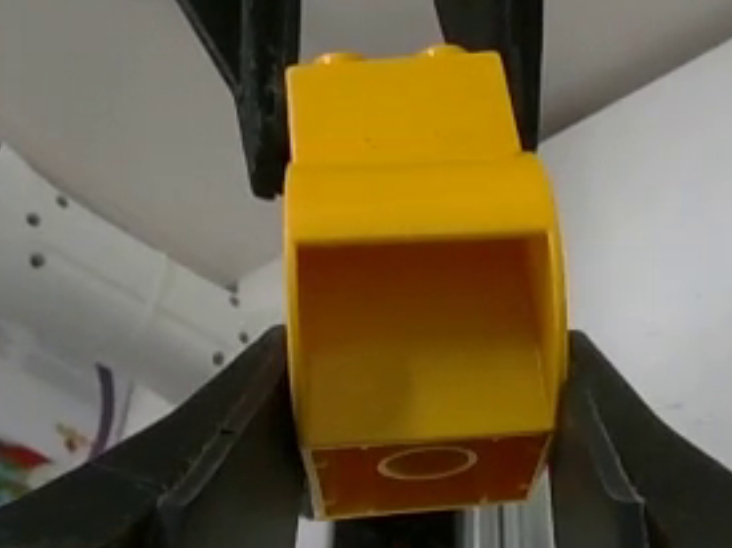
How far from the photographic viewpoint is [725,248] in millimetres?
604

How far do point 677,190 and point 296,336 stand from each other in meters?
0.576

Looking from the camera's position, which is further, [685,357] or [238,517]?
[685,357]

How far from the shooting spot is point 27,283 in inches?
19.34

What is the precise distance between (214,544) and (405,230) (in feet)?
0.139

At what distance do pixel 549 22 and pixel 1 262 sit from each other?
42.4 cm

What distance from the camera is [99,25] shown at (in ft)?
2.485

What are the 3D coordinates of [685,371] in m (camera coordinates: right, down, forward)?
(0.180, 0.055, 0.577)

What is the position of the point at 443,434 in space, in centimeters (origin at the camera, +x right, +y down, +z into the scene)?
(0.9, 1.9, 12.5)

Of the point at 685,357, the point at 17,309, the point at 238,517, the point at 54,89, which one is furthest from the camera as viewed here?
the point at 54,89

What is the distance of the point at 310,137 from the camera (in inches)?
5.30

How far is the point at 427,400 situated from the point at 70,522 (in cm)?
5.2

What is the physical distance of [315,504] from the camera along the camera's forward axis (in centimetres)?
15.1

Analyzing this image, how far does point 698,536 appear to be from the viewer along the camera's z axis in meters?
0.076

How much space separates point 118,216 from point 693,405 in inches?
21.17

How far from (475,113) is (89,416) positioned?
2.797ft

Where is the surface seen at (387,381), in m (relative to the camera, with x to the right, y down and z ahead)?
(0.003, 0.013, 0.126)

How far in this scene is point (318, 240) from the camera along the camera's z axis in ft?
0.394

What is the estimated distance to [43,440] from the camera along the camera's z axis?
90.4 cm

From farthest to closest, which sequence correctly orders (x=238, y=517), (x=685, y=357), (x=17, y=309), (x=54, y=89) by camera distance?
(x=54, y=89)
(x=685, y=357)
(x=17, y=309)
(x=238, y=517)

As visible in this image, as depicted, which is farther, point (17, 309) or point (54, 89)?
point (54, 89)

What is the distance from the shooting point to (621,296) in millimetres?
643
